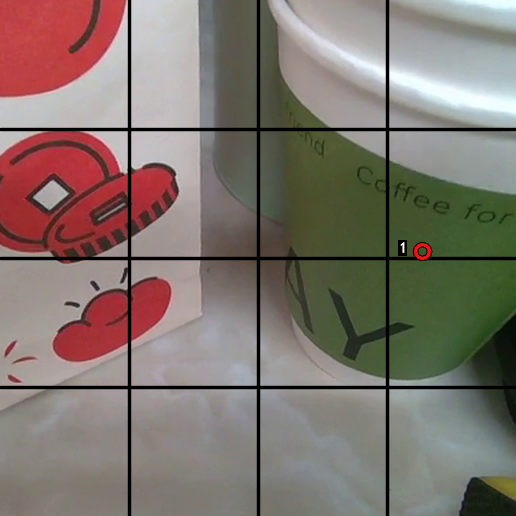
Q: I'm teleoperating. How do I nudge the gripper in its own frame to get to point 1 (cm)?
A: Right: 4.6 centimeters, up: 3.5 centimeters, forward: 3.5 centimeters.
